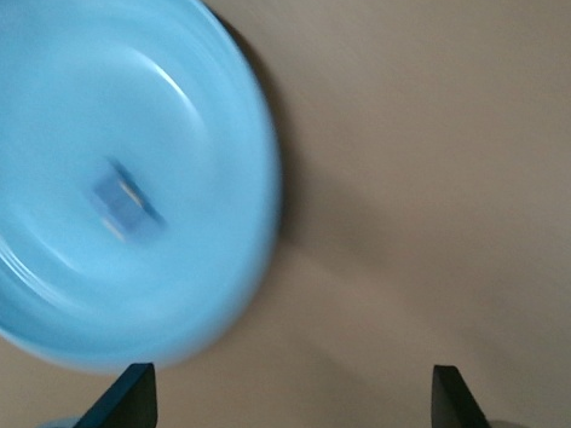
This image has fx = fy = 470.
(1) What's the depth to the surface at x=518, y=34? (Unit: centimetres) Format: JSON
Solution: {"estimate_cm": 19.3}
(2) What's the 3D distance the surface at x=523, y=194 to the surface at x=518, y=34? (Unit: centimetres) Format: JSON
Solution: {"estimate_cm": 6.9}
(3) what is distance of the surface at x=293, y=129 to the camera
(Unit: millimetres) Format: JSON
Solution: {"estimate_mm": 224}
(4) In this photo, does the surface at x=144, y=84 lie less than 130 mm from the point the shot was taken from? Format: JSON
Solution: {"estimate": false}
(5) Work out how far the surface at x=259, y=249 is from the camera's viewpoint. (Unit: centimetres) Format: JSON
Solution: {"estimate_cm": 21.9}
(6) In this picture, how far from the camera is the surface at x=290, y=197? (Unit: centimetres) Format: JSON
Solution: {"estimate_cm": 23.0}
